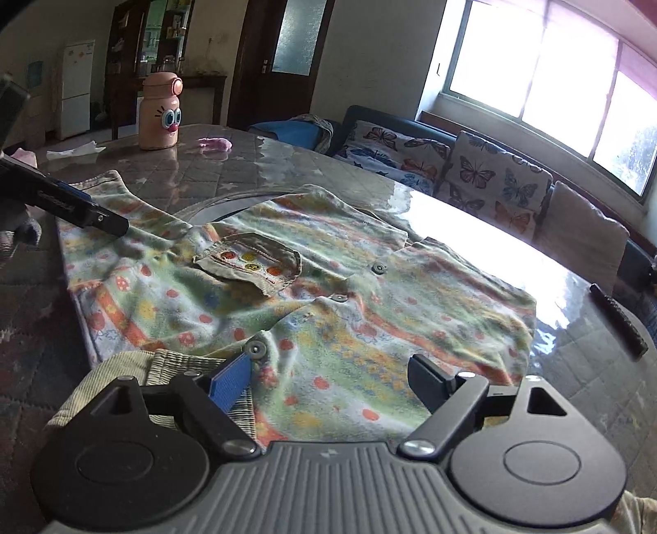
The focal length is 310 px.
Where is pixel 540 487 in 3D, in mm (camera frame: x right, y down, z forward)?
(39, 37, 36)

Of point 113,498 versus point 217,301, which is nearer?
point 113,498

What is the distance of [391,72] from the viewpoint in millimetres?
1619

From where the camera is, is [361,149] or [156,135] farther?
[361,149]

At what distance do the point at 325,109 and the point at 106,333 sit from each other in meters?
2.201

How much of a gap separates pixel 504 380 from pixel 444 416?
15.7cm

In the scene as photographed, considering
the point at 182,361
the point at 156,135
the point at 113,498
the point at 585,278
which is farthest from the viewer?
the point at 585,278

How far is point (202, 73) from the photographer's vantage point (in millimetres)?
2170

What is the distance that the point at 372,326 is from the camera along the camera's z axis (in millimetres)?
227

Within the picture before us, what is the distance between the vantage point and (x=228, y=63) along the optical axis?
2.092 metres

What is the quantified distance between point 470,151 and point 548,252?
0.711 meters

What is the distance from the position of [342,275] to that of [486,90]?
2.650m

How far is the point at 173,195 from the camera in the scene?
1.093 ft

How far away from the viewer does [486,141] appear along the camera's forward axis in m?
1.407

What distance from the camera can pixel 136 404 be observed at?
65mm

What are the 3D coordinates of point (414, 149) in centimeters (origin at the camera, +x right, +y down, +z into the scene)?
(49.3, -77.6, 158.3)

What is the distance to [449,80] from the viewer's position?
1.999m

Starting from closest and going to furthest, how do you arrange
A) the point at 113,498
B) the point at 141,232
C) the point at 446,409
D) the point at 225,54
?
the point at 113,498 < the point at 446,409 < the point at 141,232 < the point at 225,54

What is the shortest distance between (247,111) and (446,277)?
284.0 cm

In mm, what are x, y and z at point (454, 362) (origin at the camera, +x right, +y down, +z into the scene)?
(92, 57, 205)

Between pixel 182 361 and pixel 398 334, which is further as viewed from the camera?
pixel 398 334

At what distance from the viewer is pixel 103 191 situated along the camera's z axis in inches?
11.95

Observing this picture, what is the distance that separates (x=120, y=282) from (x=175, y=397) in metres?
0.157
